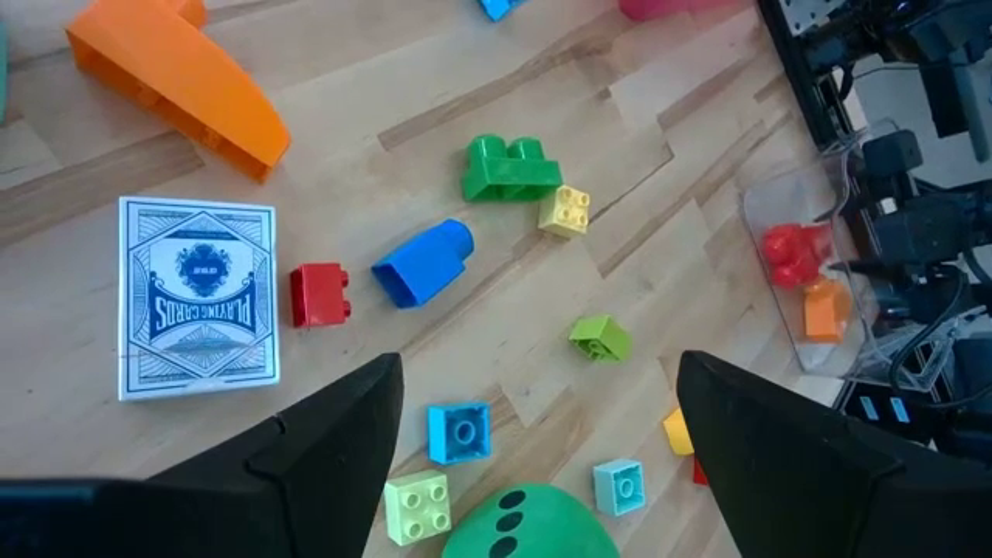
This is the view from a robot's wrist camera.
Q: Work out how far left or right the card deck at pixel 197,295 is from the claw.
A: 15.3 centimetres left.
Q: Question for the scene: gripper goes 20 centimetres ahead in its facing direction — is the card deck at pixel 197,295 still beyond it?
A: No.
